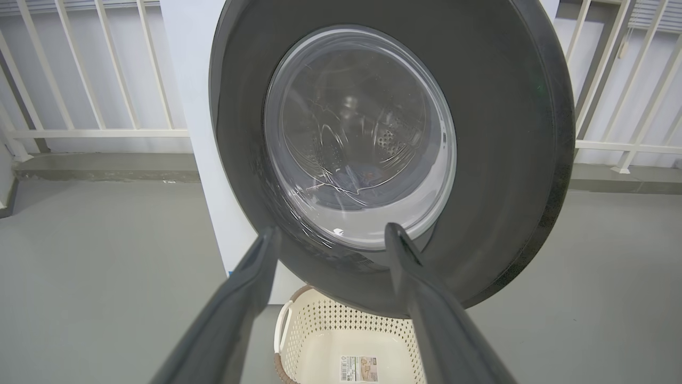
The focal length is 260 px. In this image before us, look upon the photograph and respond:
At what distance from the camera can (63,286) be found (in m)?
0.68

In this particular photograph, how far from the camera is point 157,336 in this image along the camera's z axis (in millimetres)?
568

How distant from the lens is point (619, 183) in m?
1.20

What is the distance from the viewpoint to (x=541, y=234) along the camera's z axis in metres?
0.21

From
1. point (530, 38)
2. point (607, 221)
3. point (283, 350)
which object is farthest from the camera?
point (607, 221)

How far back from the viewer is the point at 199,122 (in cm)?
42.9

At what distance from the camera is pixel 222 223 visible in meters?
0.52

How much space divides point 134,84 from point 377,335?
140.4cm

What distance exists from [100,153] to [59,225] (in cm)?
55.4

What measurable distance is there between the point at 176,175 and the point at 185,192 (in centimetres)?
11.6

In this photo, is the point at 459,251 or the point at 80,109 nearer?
the point at 459,251

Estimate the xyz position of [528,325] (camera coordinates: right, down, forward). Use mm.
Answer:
(453, 333, 601)

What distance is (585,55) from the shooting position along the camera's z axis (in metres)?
1.13

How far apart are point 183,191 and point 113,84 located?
585mm

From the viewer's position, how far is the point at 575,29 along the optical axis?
1.06m

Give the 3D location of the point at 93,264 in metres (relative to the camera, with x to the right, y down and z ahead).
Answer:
(-0.746, 0.235, 0.753)

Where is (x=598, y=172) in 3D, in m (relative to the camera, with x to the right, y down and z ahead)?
(1.338, -0.077, 1.279)

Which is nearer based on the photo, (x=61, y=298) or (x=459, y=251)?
(x=459, y=251)

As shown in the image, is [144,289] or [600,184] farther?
[600,184]

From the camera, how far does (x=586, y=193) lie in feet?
4.01

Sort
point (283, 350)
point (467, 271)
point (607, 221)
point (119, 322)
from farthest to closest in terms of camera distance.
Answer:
point (607, 221), point (119, 322), point (283, 350), point (467, 271)

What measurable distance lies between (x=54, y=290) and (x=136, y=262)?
0.660 ft

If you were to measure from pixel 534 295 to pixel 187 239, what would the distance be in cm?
106.4
